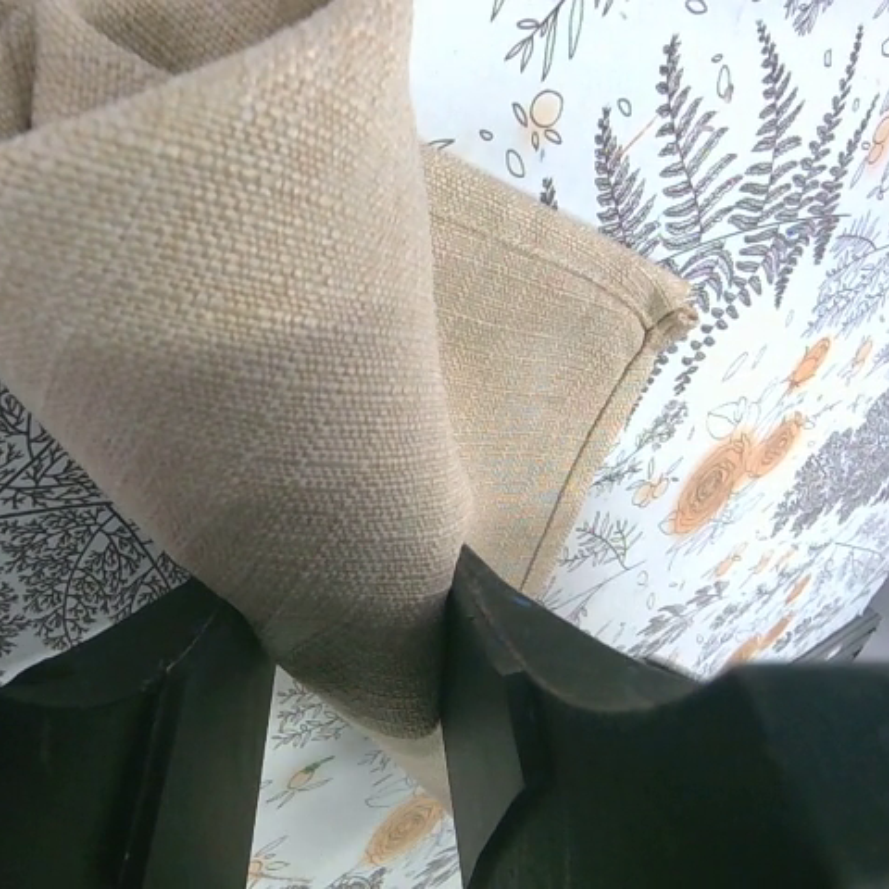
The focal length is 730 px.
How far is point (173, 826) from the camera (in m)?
0.069
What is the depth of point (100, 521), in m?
0.126
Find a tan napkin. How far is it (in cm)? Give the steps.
Pixel: (328, 356)
Opposite edges: (79, 460), (412, 124)
Size in pixels = sqrt((412 - 79)^2 + (460 - 124)^2) = 473 px
True size: about 6.1 cm
Depth = focal length * true size / size in pixels = 730 * 6.1 / 473 = 9.4 cm
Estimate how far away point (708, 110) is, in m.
0.159
